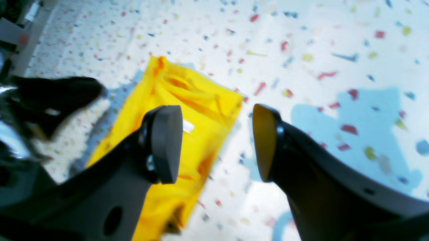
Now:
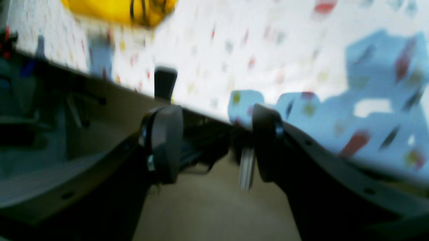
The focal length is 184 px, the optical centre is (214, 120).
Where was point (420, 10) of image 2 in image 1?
out of view
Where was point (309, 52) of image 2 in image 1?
out of view
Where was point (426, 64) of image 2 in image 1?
out of view
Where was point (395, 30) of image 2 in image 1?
out of view
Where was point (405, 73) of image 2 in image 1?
out of view
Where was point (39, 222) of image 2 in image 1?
on the gripper
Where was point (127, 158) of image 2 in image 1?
on the gripper
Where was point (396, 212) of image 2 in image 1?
on the gripper
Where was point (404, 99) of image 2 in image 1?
out of view
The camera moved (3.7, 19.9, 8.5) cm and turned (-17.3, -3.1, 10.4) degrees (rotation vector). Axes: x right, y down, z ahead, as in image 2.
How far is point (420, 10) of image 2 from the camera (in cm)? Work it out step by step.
In image 1: out of view, so can't triangulate
Depth ≈ 10.5 cm
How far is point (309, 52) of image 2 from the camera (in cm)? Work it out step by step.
In image 1: out of view, so can't triangulate
Depth ≈ 13.6 cm
